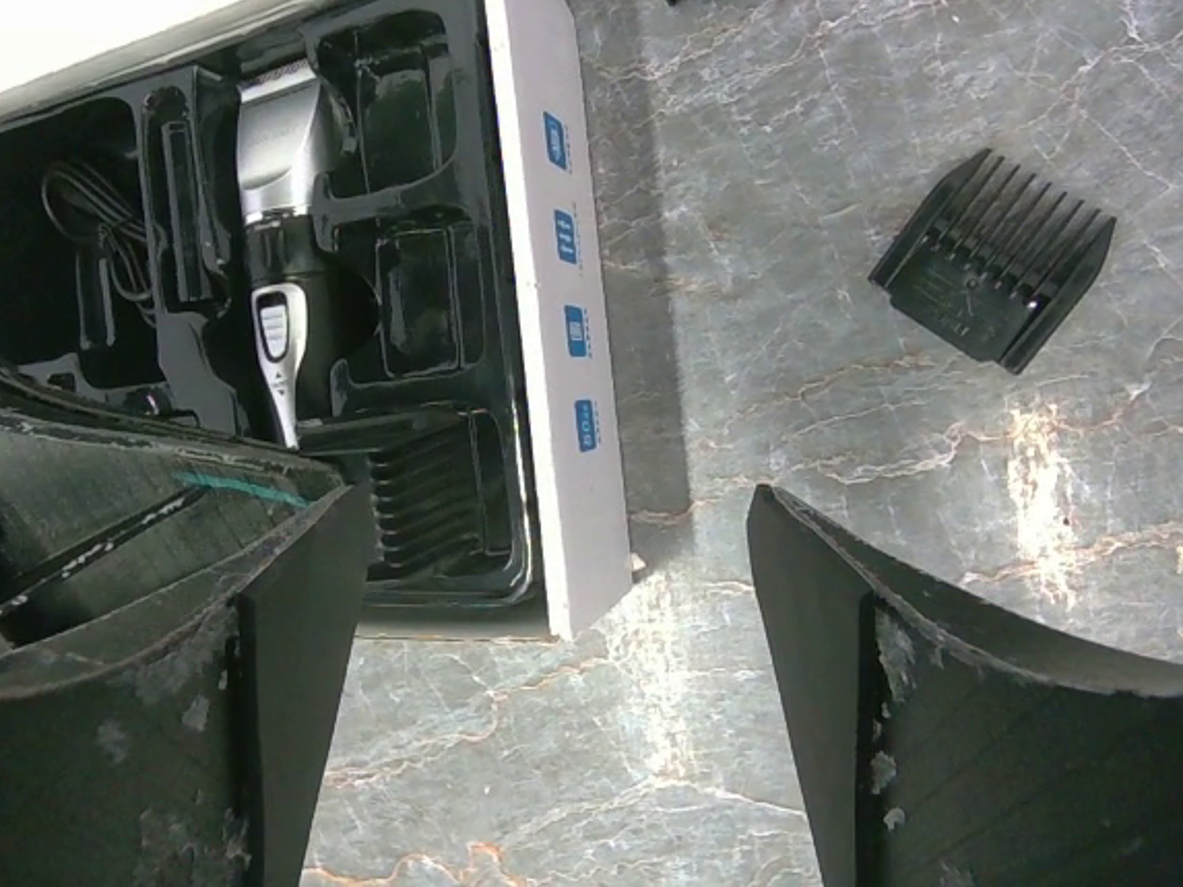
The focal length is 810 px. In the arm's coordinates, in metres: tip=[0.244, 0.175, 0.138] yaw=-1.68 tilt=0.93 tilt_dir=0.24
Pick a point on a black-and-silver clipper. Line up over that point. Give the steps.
Black-and-silver clipper: at (288, 108)
Where the gripper would land: (723, 452)
Gap right in the image ≈ -0.141 m
Gap up in the image ≈ 0.118 m
Image right, in the arm's axes = (cos(yaw), sin(yaw)) = (cos(-1.68), sin(-1.68)) = (-0.109, -0.994)
Image up, in the arm's axes = (-sin(yaw), cos(yaw)) = (0.994, -0.109)
Move = gap right · image right + gap up · image up = -0.141 · (-0.109, -0.994) + 0.118 · (0.994, -0.109) = (0.133, 0.127) m
Goal = tip + move = (0.244, 0.175) + (0.133, 0.127) = (0.377, 0.302) m
Distance to move = √(0.133² + 0.127²) = 0.184 m
Already lined up (within 0.02 m)? 0.184 ≥ 0.02, so no
